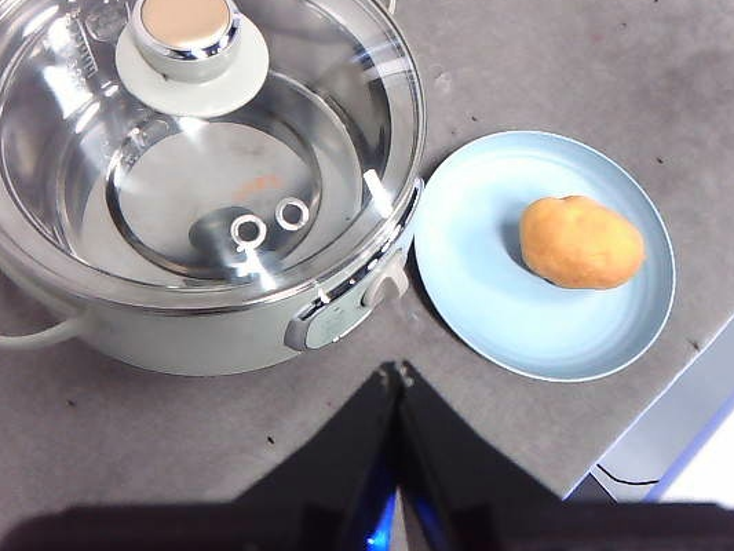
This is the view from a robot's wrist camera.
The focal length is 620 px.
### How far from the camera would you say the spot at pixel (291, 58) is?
41.5 centimetres

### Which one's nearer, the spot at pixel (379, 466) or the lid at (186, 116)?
the spot at pixel (379, 466)

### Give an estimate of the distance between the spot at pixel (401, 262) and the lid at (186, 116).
14.0 centimetres

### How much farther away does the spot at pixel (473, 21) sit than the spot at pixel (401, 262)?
19.5 centimetres

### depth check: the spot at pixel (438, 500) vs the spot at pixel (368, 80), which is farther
the spot at pixel (368, 80)

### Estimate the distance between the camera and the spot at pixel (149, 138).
42.8 centimetres

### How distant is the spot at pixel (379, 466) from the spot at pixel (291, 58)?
36.1 centimetres

